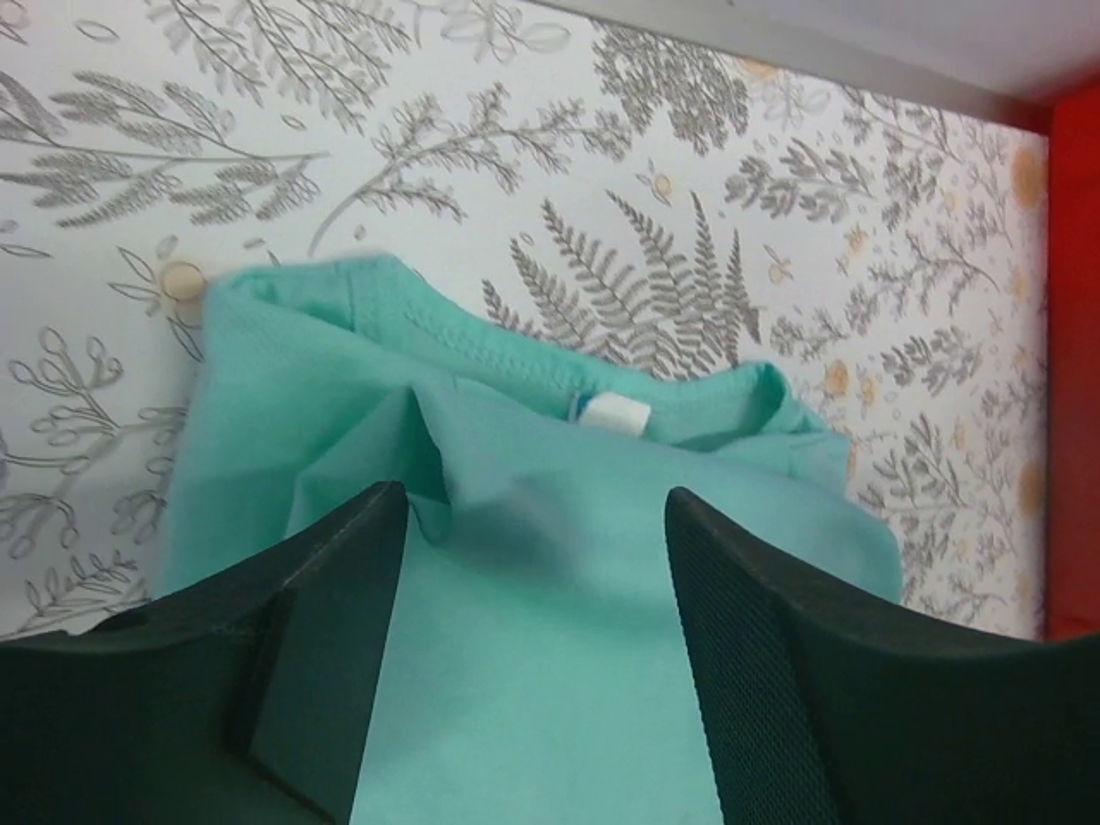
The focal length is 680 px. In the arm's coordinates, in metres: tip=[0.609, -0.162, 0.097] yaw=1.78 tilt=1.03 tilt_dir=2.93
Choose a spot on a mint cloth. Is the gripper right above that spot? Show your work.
Mint cloth: pixel (537, 703)
Going straight down, the gripper lands at: (464, 489)
Offset right in the picture ≈ 0.034 m
Offset up in the picture ≈ -0.067 m
Picture right, in the arm's axes = (cos(yaw), sin(yaw)) = (cos(1.78), sin(1.78)) = (-0.208, 0.978)
Picture up, in the arm's axes = (-sin(yaw), cos(yaw)) = (-0.978, -0.208)
Move = offset right × picture right + offset up × picture up = 0.034 × (-0.208, 0.978) + (-0.067) × (-0.978, -0.208) = (0.058, 0.047) m
Goal = tip + move = (0.609, -0.162) + (0.058, 0.047) = (0.667, -0.115) m
Length of the move = √(0.058² + 0.047²) = 0.075 m
Lined up (within 0.02 m)? 0.075 ≥ 0.02, so no
